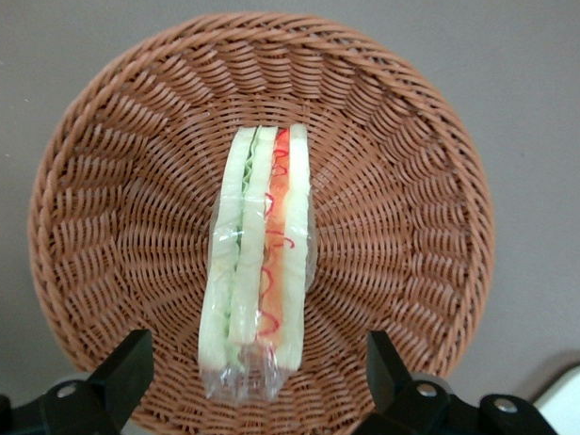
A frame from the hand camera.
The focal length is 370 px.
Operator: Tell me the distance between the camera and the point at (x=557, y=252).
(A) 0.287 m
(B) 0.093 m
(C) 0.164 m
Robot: (A)
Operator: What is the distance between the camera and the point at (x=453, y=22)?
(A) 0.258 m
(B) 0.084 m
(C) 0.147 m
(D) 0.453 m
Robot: (A)
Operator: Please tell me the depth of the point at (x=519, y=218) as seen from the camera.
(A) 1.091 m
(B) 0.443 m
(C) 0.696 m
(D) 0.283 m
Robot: (D)
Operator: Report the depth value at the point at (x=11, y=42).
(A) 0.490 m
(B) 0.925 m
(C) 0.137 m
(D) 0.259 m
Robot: (D)
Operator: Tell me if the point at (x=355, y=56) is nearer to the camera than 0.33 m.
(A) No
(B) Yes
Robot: (B)
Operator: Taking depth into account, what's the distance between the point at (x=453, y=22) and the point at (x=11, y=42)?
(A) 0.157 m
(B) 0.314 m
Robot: (B)
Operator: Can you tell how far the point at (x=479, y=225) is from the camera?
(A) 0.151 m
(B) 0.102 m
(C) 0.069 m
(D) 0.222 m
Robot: (D)
